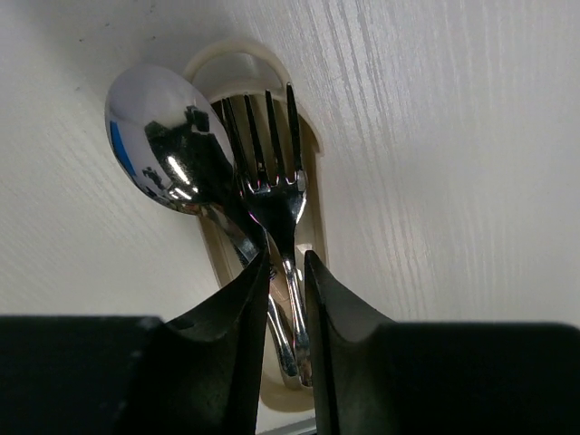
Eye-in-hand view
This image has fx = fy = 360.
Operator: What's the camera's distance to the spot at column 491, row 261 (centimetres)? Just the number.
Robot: 19.5
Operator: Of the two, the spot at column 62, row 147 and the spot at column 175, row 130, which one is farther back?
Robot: spot at column 62, row 147
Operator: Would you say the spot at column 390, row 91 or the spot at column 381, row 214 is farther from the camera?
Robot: spot at column 381, row 214
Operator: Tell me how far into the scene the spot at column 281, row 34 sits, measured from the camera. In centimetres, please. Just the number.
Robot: 11.9
